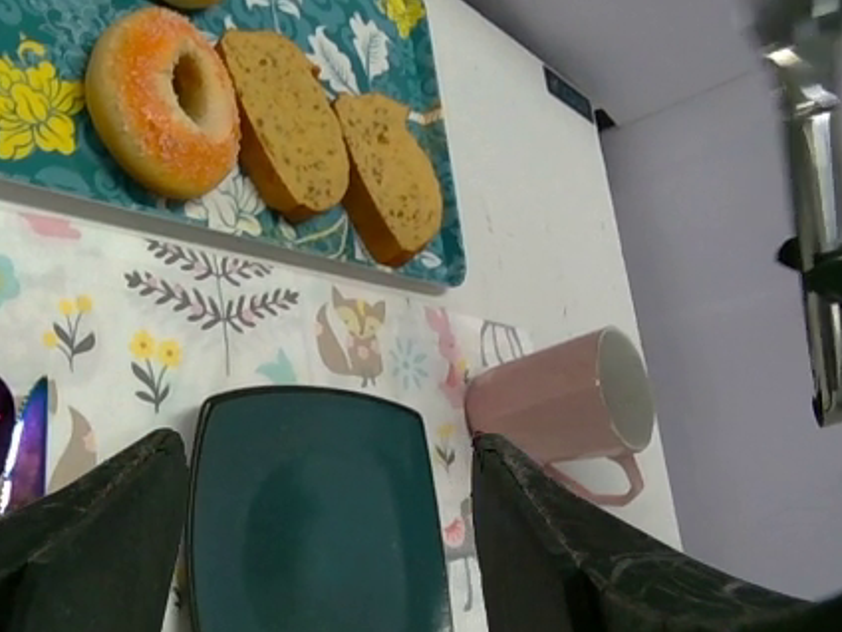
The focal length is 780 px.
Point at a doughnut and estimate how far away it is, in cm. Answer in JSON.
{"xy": [159, 86], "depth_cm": 37.6}
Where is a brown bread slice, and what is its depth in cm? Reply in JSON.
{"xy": [292, 140], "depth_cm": 45.5}
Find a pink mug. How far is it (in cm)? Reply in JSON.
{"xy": [570, 402], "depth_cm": 49.6}
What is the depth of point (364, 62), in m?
0.572
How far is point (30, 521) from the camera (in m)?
0.097
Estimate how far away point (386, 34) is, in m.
0.602
